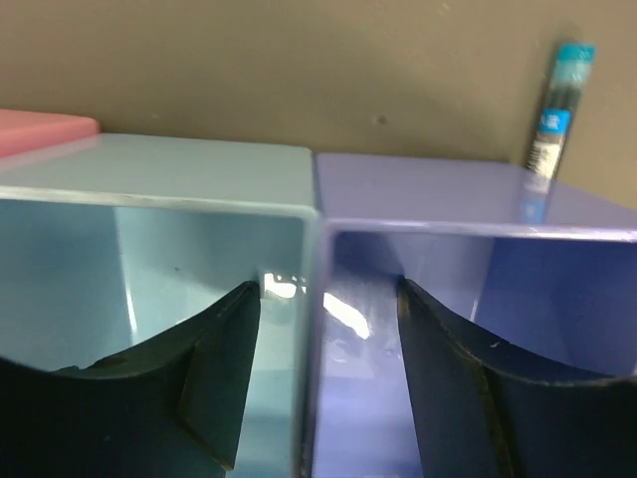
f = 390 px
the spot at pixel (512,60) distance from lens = 120 mm
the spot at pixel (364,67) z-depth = 121 mm
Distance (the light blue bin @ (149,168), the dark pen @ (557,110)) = 124 mm
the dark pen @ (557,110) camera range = 124 mm
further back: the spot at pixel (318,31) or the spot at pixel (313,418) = the spot at pixel (318,31)
